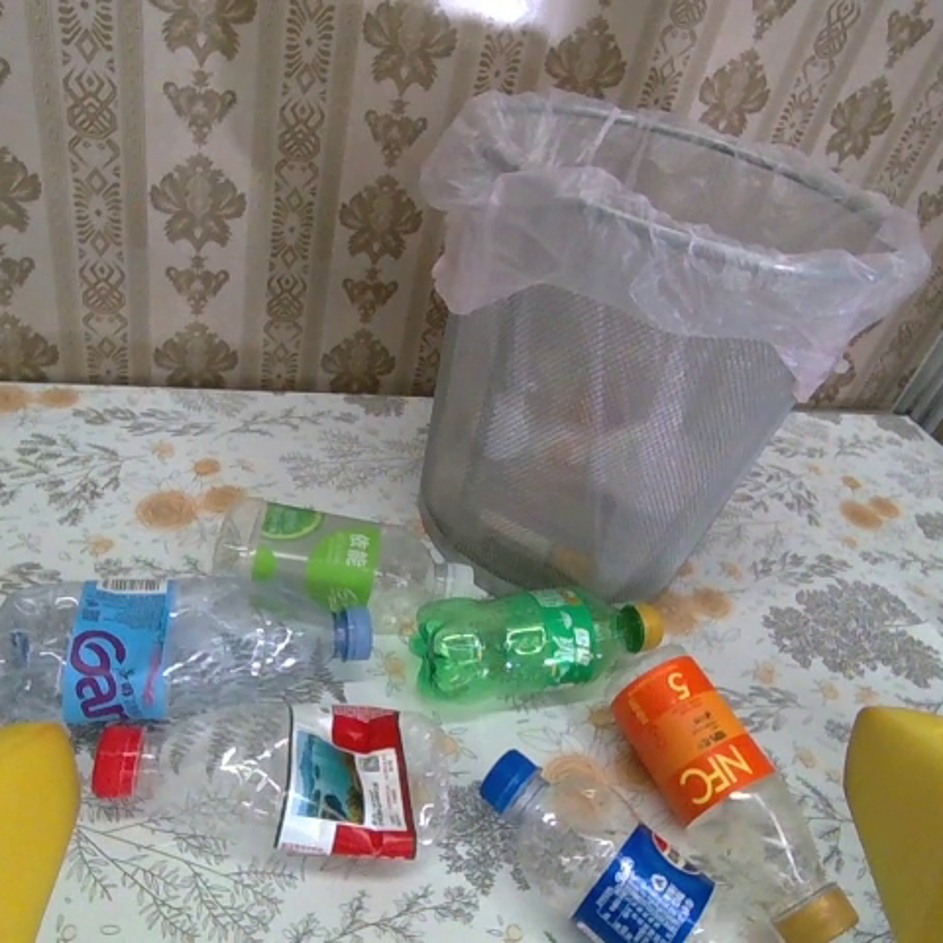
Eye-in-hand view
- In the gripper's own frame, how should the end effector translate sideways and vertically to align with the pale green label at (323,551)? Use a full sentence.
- The alignment correction needed for the pale green label at (323,551) in the gripper's own frame is 2.9 inches left and 6.8 inches down.
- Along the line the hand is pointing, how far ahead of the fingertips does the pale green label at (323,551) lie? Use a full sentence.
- Ignoring sideways offset, the pale green label at (323,551) is ahead of the fingertips along the gripper's pointing direction by 12.8 inches.
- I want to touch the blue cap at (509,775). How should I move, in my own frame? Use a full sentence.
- Seen from the gripper's frame, the fingertips reach the blue cap at (509,775) by moving 1.3 inches right, 9.1 inches down and 8.2 inches forward.
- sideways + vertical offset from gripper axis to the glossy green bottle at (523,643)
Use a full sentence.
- The alignment correction needed for the glossy green bottle at (523,643) in the gripper's own frame is 1.8 inches right and 8.3 inches down.
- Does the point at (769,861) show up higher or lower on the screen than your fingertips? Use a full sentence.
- The point at (769,861) is lower in the image.
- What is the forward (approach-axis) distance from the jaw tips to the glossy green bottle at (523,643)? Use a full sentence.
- The forward offset of the glossy green bottle at (523,643) from the gripper's fingertips along the gripper's axis is 11.3 inches.
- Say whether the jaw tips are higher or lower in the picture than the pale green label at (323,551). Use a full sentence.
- The jaw tips are lower in the picture.
